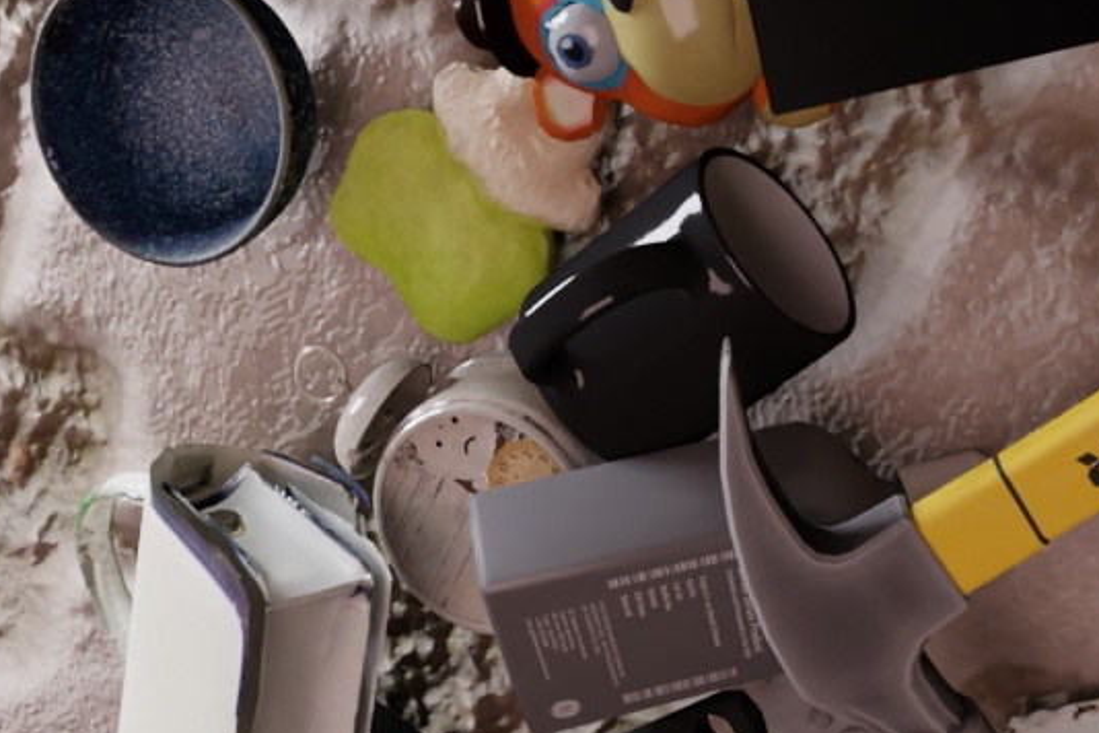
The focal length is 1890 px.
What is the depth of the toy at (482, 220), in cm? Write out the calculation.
Endpoints: (600, 128), (422, 329)
Physical span: about 9.7 cm
Apparent span = sqrt((600 - 422)^2 + (329 - 128)^2) = 268 px
Distance = focal length * physical span / apparent span = 1890 * 9.7 / 268 = 68.4 cm
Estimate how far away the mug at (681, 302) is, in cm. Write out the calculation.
Endpoints: (556, 416), (811, 213)
Physical span: about 10.9 cm
Apparent span = sqrt((811 - 556)^2 + (416 - 213)^2) = 326 px
Distance = focal length * physical span / apparent span = 1890 * 10.9 / 326 = 63.2 cm
